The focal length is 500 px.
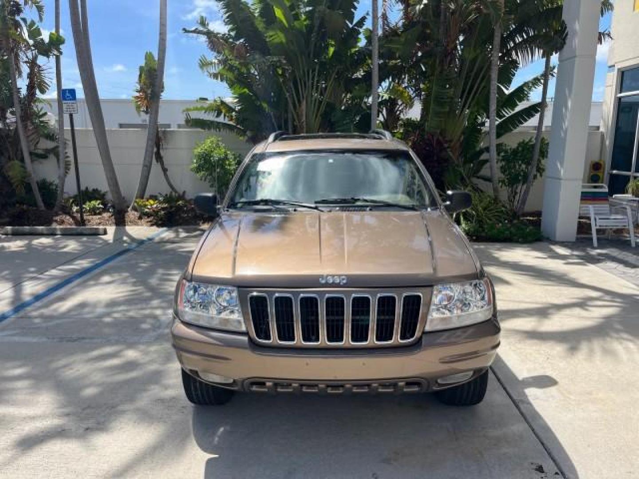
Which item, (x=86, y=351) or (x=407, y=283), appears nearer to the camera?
(x=407, y=283)

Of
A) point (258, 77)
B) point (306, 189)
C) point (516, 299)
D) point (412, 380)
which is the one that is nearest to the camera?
point (412, 380)

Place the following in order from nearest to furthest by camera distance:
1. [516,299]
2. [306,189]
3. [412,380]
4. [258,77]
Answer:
[412,380]
[306,189]
[516,299]
[258,77]

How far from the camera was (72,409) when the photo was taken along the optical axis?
11.6 ft

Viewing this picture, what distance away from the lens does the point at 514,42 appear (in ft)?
32.2

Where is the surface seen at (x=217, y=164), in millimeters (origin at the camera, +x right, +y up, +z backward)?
(-2089, 1543, -10352)

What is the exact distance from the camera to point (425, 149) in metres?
9.93

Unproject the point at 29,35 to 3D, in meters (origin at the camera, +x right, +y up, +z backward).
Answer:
(-5.77, 4.06, -10.02)

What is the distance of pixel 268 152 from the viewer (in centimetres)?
470

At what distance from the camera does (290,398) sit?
3.67 meters

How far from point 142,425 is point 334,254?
1.73 metres

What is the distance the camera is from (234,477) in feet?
9.30

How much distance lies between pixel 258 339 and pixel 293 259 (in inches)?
20.0

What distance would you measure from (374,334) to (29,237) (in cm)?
881

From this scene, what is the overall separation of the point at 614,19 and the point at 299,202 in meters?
11.4

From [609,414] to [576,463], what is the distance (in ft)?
2.35

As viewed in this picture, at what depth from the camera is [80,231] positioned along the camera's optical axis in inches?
382

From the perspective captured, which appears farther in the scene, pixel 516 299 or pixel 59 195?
pixel 59 195

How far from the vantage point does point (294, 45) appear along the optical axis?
10.1m

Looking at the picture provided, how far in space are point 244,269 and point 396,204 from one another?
1.53 metres

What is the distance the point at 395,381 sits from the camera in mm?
2811

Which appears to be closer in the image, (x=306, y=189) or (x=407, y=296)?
(x=407, y=296)

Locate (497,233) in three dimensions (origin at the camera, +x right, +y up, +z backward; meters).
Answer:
(3.15, 0.11, -8.95)
